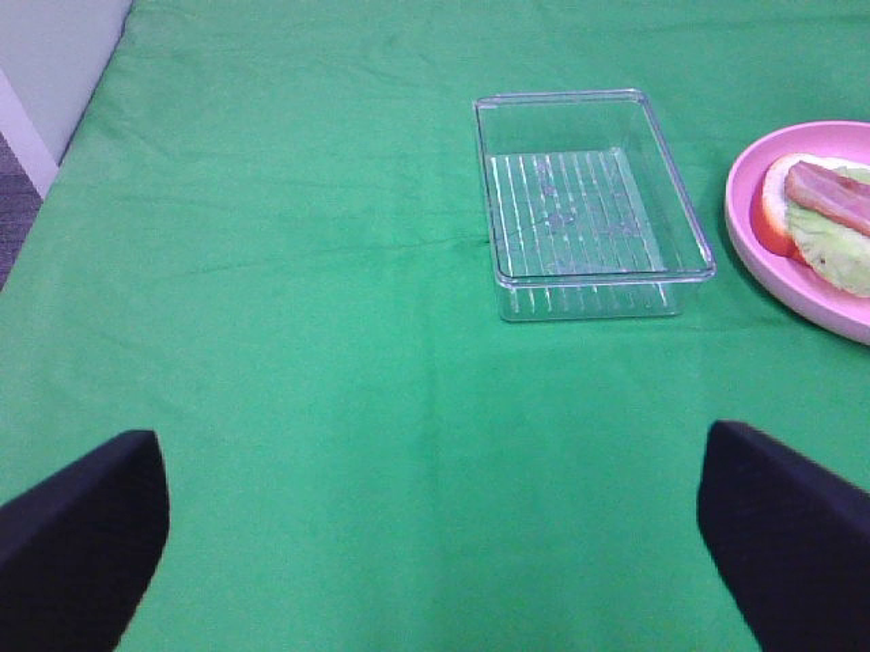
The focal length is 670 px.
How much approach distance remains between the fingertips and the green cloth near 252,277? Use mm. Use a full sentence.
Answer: Looking down the gripper's axis, the fingertips are behind the green cloth near 252,277 by 346 mm.
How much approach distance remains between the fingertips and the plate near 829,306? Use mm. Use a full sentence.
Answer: Looking down the gripper's axis, the fingertips are behind the plate near 829,306 by 283 mm.
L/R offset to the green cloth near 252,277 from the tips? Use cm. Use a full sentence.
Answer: Seen from the wrist camera, the green cloth near 252,277 is offset from the fingertips by 12.2 cm left.
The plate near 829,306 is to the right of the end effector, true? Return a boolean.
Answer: true
